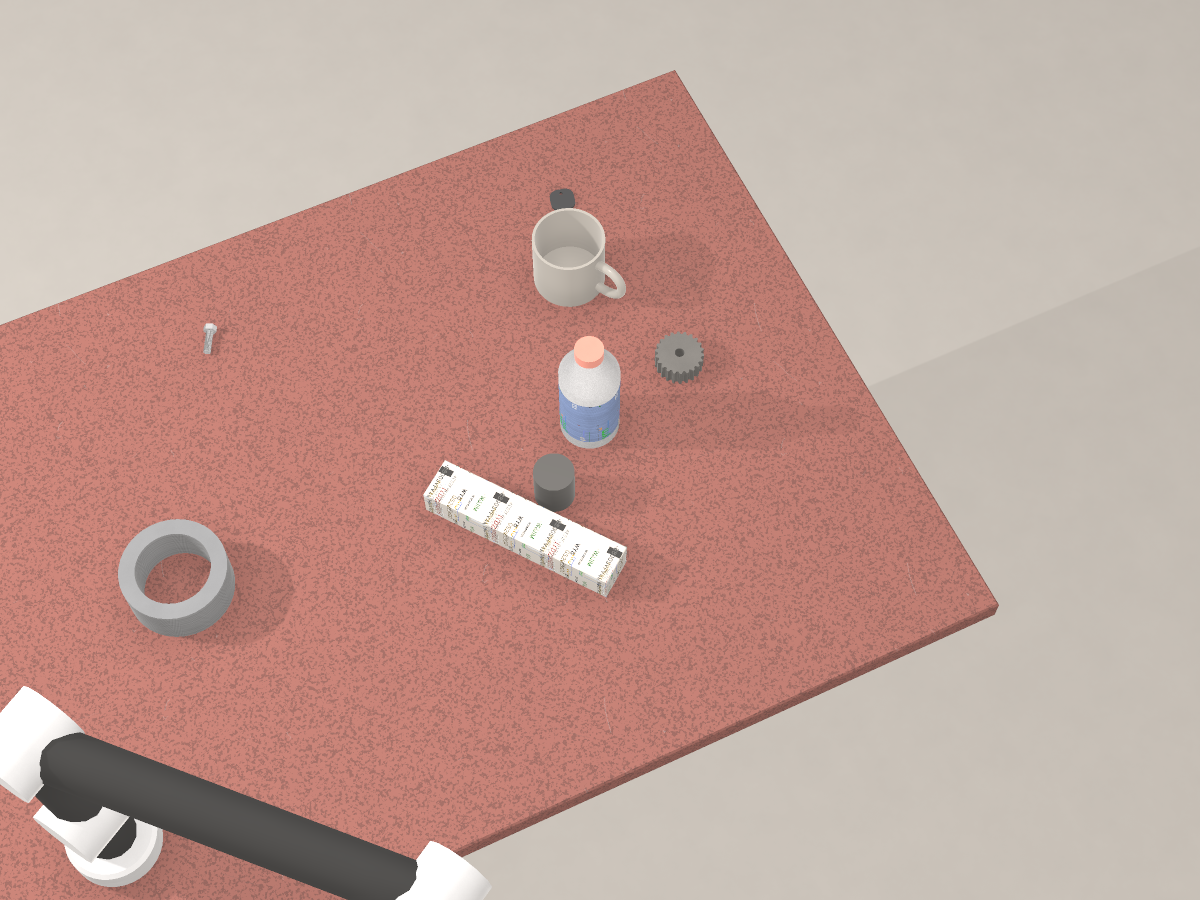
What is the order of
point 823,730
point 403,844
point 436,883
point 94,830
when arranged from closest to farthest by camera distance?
point 436,883
point 94,830
point 403,844
point 823,730

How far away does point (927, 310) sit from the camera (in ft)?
9.428

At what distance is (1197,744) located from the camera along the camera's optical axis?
2567mm

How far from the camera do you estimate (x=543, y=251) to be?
2.111m

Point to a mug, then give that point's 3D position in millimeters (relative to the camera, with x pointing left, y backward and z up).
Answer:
(572, 259), at (31, -2120, 212)

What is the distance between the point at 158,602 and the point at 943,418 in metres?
1.318

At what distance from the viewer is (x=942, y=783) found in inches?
100.08

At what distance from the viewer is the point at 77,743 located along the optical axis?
1592mm

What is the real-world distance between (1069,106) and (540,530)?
1513 millimetres

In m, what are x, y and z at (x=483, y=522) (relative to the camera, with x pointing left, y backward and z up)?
(0.118, -1.937, -0.074)

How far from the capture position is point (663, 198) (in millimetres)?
2162

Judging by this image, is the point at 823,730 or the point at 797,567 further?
the point at 823,730

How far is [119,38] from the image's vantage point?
3.105 metres

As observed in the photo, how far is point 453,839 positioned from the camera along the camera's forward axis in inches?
71.98

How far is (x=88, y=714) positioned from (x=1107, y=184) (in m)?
1.826

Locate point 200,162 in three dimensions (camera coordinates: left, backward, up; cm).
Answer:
(62.7, -299.5, 45.1)

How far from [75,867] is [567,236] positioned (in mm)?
840

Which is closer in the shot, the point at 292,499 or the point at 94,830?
the point at 94,830
